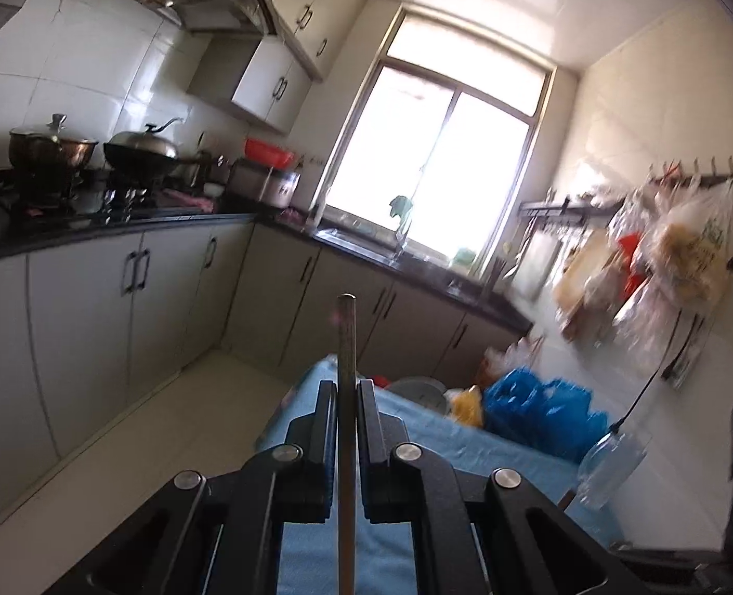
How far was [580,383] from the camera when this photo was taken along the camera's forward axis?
2.894 feet

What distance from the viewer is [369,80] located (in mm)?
1783

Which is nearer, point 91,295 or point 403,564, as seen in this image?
point 403,564

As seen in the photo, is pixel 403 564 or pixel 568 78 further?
pixel 568 78

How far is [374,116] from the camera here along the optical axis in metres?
1.88

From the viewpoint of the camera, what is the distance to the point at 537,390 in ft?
2.54

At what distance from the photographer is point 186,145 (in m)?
1.35

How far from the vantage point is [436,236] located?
199.3 cm

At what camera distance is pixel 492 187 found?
187.5 cm

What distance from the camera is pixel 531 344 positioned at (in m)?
1.33

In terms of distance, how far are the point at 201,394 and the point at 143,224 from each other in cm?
83.2

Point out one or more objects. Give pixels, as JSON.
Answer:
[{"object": "hanging bags", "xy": [662, 255]}]

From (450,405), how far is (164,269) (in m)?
0.98

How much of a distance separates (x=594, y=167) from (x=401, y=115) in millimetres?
1248

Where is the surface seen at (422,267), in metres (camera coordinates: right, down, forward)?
(0.282, -0.152, 1.591)

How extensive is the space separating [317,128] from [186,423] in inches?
71.28

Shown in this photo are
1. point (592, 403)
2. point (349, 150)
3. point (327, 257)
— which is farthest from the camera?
point (349, 150)

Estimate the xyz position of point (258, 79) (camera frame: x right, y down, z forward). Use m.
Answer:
(-0.499, -1.059, 1.214)
